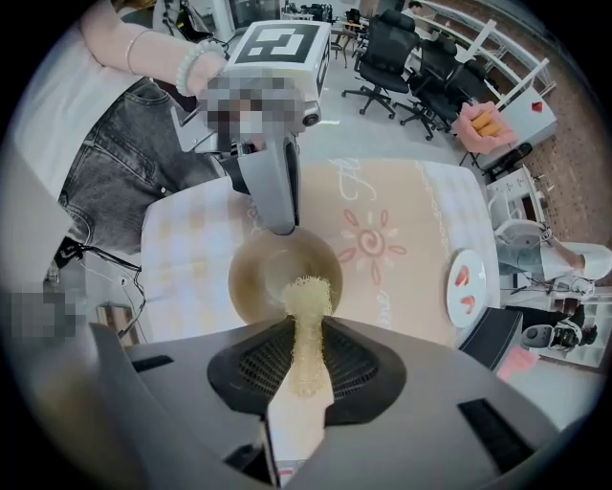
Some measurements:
viewer distance to the pale yellow scrubber (m): 0.11
tan bowl (x, y): (x=258, y=278)
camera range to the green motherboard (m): can't see any green motherboard
point (x=408, y=315)-to-point (x=210, y=179) depth gap (m): 0.13
